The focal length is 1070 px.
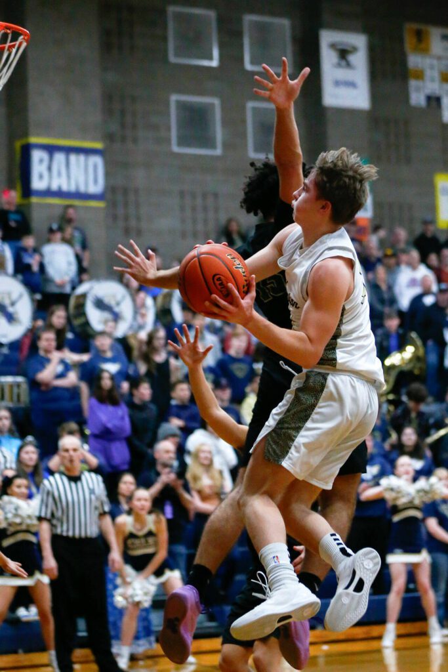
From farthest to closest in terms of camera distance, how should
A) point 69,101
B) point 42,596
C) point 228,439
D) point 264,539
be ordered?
point 69,101 > point 42,596 > point 228,439 > point 264,539

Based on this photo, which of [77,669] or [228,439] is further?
[77,669]

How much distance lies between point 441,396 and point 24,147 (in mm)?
7134

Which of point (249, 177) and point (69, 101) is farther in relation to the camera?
point (69, 101)

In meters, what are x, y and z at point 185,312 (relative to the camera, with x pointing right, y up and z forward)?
(-0.46, 0.28, 13.02)

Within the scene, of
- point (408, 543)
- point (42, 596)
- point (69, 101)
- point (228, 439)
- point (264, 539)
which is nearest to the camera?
point (264, 539)

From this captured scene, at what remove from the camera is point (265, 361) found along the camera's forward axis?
5270 millimetres

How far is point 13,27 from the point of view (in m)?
5.94

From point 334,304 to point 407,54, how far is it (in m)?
17.4

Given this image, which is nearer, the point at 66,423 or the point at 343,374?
the point at 343,374

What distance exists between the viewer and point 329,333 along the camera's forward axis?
4.27 m

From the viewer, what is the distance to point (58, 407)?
10.7 metres

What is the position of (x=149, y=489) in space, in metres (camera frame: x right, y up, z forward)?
(-0.69, -1.43, 9.95)

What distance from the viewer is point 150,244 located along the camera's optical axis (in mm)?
17703

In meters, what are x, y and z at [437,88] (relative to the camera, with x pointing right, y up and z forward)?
(4.13, 4.80, 20.73)

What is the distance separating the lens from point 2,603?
27.7 ft

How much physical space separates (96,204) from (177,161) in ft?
7.54

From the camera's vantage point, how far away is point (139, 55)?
17.9 metres

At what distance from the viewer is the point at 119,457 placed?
10289 mm

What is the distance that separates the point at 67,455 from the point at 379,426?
4.92 metres

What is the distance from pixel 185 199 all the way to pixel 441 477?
8874mm

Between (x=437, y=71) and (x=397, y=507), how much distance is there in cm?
1250

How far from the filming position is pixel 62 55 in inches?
648
